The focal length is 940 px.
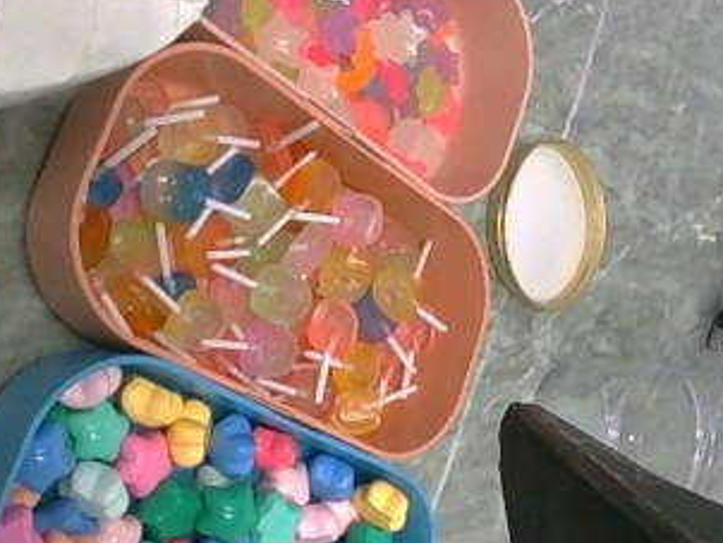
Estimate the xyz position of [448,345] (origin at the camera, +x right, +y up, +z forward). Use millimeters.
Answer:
(36, -32, 401)

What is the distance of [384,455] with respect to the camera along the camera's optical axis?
0.358 meters

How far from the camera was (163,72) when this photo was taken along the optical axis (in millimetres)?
299

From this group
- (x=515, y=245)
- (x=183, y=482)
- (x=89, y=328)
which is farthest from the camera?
(x=515, y=245)

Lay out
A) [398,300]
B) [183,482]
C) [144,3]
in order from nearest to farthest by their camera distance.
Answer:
[144,3] → [183,482] → [398,300]

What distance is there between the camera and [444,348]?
15.82 inches

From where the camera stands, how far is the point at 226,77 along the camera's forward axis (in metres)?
0.319

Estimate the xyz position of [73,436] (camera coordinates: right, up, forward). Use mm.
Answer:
(-95, -54, 300)

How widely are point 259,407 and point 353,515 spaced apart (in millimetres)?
88

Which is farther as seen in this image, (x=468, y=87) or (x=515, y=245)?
(x=515, y=245)

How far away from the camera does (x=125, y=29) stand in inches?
7.99

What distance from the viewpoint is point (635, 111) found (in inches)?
21.81

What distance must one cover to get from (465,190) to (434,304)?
1.98 inches

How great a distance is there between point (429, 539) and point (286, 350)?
10.1cm

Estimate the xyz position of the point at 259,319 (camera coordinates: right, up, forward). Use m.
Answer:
(-0.038, -0.018, 0.343)

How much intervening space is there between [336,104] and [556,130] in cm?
17.5

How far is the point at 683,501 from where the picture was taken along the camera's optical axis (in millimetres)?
103

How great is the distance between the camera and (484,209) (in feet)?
1.521

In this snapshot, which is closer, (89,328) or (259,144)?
(89,328)

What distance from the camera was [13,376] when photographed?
300 millimetres

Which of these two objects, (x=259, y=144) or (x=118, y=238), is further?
(x=259, y=144)

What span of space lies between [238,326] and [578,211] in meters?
0.243

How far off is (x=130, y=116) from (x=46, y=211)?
4.1cm
